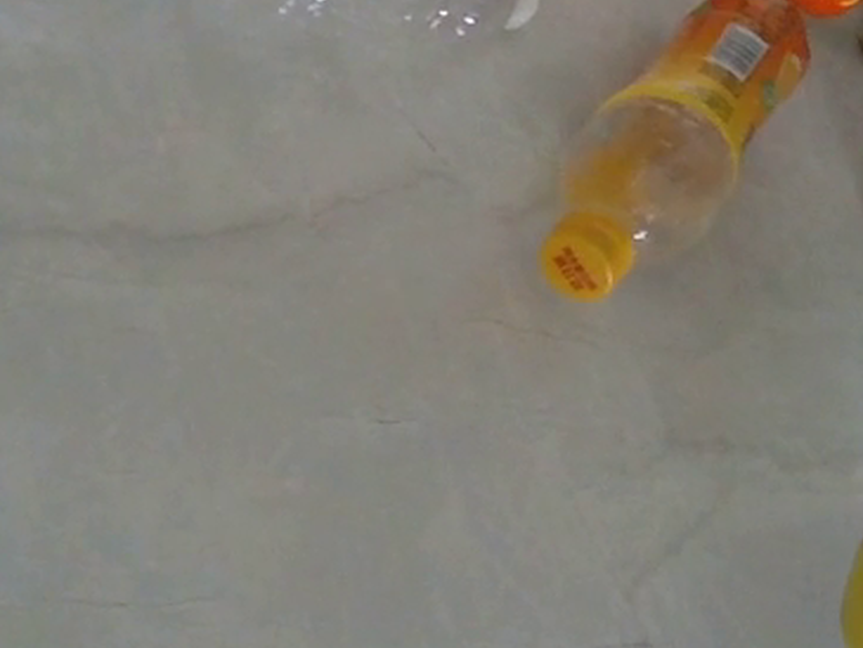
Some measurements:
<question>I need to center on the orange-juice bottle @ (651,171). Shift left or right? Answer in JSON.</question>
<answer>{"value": "right"}</answer>
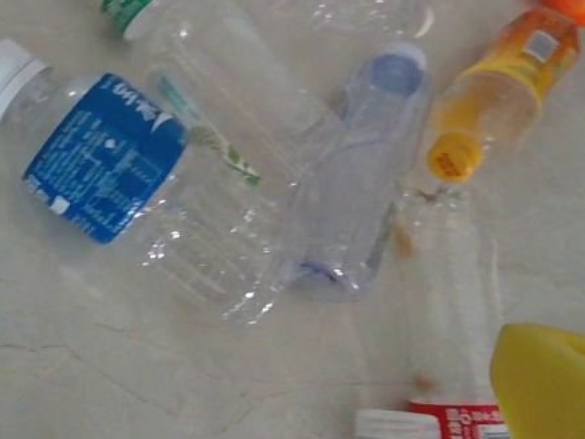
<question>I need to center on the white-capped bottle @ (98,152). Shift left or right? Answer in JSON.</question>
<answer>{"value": "left"}</answer>
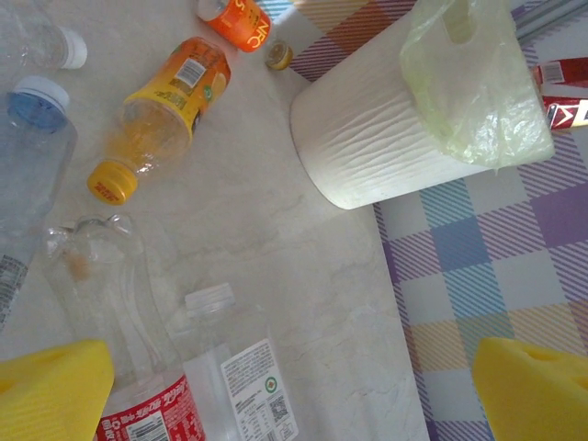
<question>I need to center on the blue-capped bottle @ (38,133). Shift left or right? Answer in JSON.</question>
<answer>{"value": "left"}</answer>
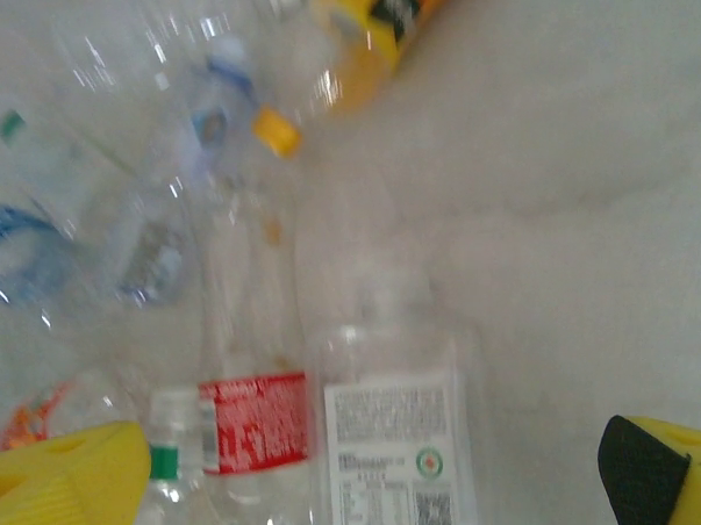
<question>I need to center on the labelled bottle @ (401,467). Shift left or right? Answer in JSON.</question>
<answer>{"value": "right"}</answer>
